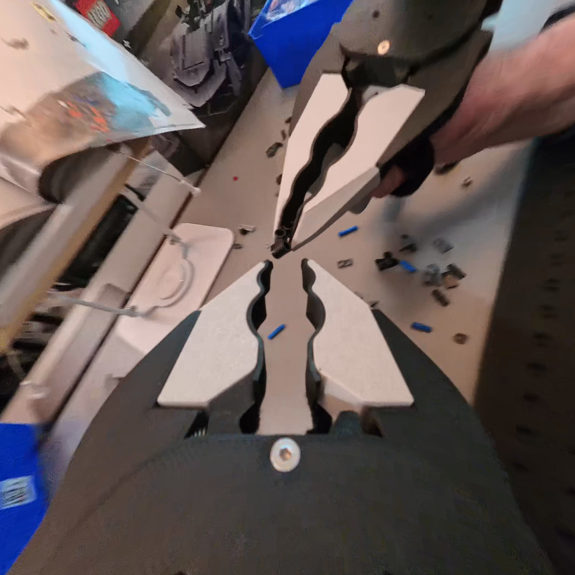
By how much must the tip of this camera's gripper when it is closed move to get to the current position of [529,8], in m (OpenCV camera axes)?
(0.303, -0.335, 0.151)

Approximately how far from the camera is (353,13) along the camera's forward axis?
138 millimetres

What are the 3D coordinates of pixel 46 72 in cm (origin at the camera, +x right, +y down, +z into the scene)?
(-22.9, -20.4, 22.9)

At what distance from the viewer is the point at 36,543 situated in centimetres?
4.2

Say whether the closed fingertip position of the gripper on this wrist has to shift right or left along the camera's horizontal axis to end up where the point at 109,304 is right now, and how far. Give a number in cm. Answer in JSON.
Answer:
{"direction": "left", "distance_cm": 34.3}

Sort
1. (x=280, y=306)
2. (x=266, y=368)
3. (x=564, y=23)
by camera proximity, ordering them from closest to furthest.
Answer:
(x=564, y=23) → (x=266, y=368) → (x=280, y=306)

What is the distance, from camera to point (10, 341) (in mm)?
232

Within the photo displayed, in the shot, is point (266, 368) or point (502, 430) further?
point (266, 368)

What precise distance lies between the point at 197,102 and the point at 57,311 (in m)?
2.452

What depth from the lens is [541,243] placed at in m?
0.191

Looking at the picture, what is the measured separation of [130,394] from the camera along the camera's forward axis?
2.54 inches

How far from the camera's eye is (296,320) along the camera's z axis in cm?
27.9

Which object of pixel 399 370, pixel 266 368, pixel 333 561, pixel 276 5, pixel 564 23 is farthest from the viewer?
pixel 276 5

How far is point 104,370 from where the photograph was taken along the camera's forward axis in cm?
39.0

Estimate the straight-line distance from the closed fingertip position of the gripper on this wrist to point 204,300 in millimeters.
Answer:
242

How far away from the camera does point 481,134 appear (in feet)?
0.515

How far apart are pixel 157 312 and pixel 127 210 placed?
1107 mm

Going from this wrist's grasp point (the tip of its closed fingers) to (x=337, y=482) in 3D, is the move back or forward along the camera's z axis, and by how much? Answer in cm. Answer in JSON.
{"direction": "back", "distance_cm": 10.6}

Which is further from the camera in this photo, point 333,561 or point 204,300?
point 204,300

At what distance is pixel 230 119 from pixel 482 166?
491 mm

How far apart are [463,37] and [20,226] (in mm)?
335

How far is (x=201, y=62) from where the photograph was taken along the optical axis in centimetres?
44.8

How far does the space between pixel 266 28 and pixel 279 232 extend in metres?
0.470

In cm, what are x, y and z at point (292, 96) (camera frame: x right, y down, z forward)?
(1.0, -37.6, 47.4)

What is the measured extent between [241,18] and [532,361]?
0.721 meters

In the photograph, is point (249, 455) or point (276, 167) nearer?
point (249, 455)

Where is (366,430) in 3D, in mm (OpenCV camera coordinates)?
(21, 38, 63)
